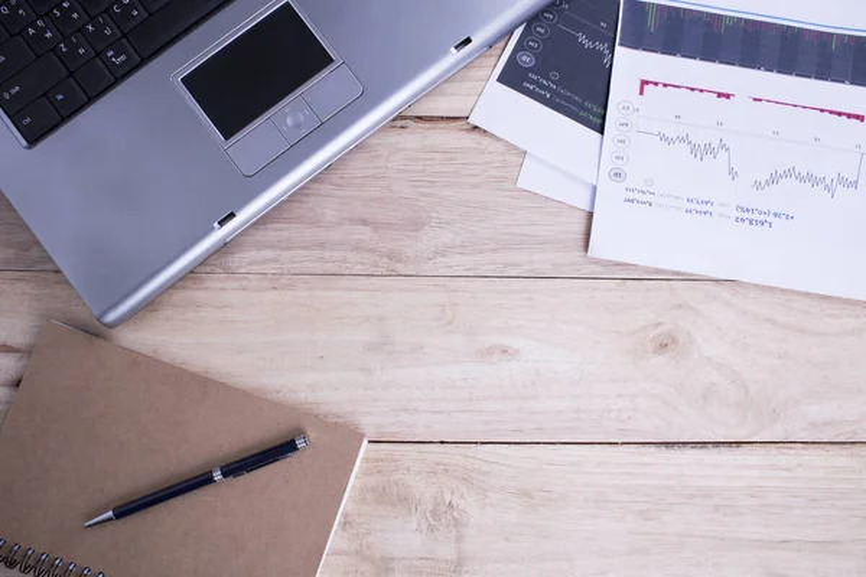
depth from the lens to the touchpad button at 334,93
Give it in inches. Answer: In camera coordinates, the touchpad button at 334,93 has a depth of 27.7 inches.
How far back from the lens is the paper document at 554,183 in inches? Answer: From where the picture was taken, the paper document at 554,183 is about 29.4 inches away.
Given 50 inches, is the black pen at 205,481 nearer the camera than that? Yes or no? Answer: Yes
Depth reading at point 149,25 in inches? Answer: From where the picture was taken, point 149,25 is about 26.9 inches away.
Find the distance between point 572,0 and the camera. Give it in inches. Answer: The camera sees point 572,0 at a depth of 29.8 inches.
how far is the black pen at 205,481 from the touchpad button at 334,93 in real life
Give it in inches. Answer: The 3D distance between the touchpad button at 334,93 and the black pen at 205,481 comes to 9.0 inches.
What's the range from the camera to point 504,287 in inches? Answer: Looking through the camera, point 504,287 is about 29.0 inches away.
